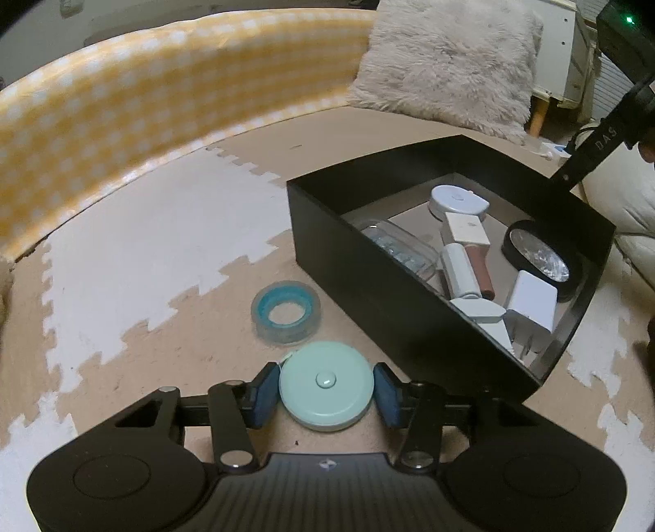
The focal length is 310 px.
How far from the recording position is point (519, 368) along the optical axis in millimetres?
92

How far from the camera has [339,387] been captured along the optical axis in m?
0.141

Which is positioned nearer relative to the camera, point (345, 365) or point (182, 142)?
point (345, 365)

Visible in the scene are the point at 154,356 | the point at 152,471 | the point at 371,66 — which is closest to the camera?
the point at 152,471

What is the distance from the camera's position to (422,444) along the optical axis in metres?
0.066

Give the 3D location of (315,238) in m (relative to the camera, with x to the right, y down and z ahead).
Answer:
(-0.006, -0.036, 0.180)

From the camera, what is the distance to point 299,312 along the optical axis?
19.6cm

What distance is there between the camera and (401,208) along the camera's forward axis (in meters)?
0.264

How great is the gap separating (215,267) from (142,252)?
9.1 cm

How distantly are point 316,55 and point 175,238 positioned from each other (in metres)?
0.426

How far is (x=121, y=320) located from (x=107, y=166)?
11.29 inches

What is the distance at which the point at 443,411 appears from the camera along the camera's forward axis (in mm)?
84

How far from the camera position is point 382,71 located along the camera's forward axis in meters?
0.463

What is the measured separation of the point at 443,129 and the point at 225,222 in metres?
0.419

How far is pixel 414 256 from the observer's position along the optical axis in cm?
22.4

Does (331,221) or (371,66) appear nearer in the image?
(331,221)

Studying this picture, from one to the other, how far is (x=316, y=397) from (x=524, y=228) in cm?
21.4

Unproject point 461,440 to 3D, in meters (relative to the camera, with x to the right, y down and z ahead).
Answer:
(0.070, 0.073, 0.135)

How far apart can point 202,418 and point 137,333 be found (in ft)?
0.437

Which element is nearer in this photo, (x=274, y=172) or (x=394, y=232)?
(x=394, y=232)

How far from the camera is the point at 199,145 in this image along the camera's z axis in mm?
411

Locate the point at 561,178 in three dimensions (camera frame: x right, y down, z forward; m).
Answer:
(0.194, -0.099, 0.181)

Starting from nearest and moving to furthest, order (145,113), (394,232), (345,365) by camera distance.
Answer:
(345,365)
(394,232)
(145,113)
